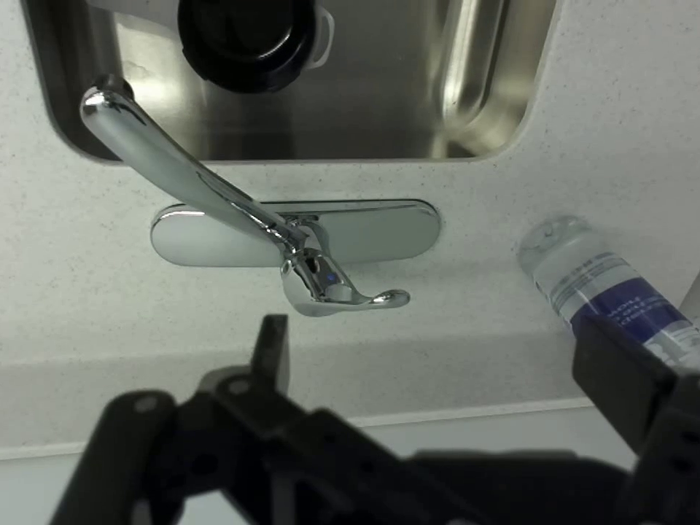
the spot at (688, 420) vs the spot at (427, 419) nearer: the spot at (688, 420)
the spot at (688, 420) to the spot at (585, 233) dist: 45.8 centimeters
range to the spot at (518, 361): 62.6 centimeters
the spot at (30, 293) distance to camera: 46.3 centimeters
